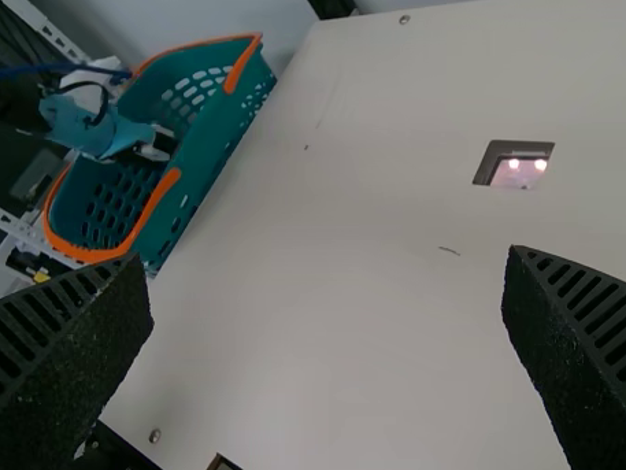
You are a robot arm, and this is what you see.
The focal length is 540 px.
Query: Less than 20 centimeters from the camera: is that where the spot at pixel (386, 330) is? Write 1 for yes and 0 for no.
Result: 0
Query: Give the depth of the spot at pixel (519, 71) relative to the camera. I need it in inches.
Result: It's about 20.7 inches away.
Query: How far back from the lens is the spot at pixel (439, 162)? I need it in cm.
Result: Depth: 52.3 centimeters.
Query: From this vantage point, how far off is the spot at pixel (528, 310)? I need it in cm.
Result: Roughly 10.4 centimeters from the viewpoint.
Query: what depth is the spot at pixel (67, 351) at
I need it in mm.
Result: Approximately 92 millimeters.
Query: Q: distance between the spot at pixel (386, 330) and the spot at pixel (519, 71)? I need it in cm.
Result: Close to 29.1 centimeters.
